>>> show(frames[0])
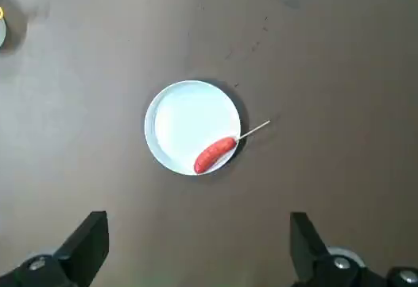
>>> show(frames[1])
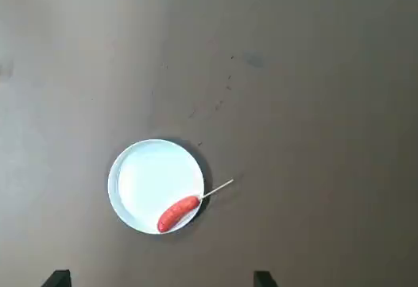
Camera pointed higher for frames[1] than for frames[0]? Yes.
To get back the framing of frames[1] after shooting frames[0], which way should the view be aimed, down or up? Up.
